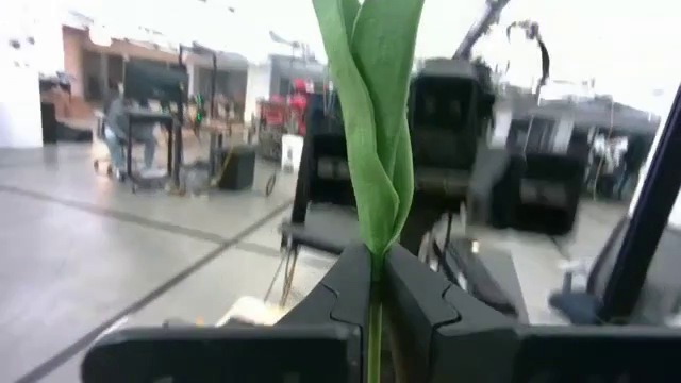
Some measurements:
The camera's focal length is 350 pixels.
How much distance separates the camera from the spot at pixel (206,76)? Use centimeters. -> ~471.6cm.
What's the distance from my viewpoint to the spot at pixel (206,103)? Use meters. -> ~4.821m.
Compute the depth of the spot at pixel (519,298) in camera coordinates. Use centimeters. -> ~101.0cm.
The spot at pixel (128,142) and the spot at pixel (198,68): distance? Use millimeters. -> ~1407mm.
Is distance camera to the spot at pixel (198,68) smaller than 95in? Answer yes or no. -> No.
